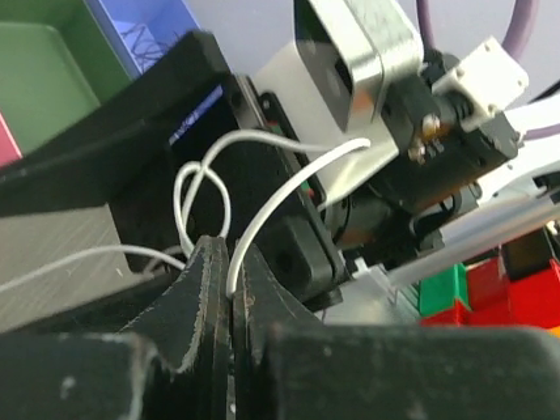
> Figure out the depth difference between the point at (20,192) and the closer point at (504,88)
2.7 cm
> Figure out the depth difference between the point at (182,29) and the closer point at (435,367)
66.0 cm
> Figure out the depth difference between the point at (80,73) and the closer point at (459,192)
25.5 cm
> What depth does the camera see the point at (336,106) at?
17.2 cm
> What distance separates the point at (459,192) from the point at (504,88)?
15.9 cm
> How far are the point at (435,367) and the point at (182,29) from each other?
72.4 cm
